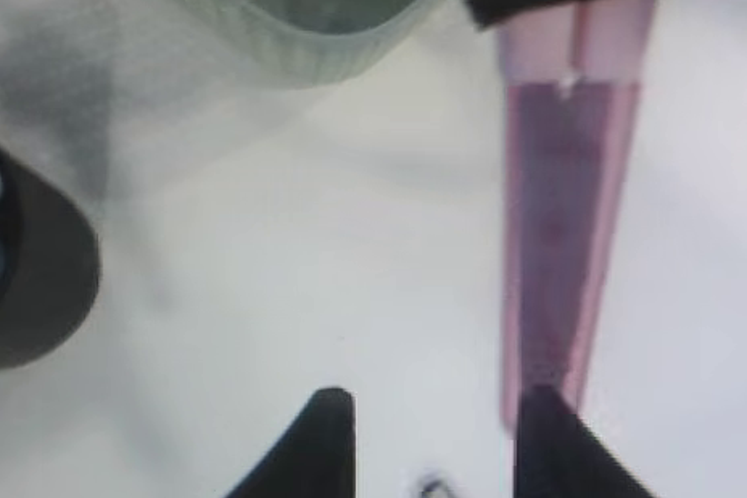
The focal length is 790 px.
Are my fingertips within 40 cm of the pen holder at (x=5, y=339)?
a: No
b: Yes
b
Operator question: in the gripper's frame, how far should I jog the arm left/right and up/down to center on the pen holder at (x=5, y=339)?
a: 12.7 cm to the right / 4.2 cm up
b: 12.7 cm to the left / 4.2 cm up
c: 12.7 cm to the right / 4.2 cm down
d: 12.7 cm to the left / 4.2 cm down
d
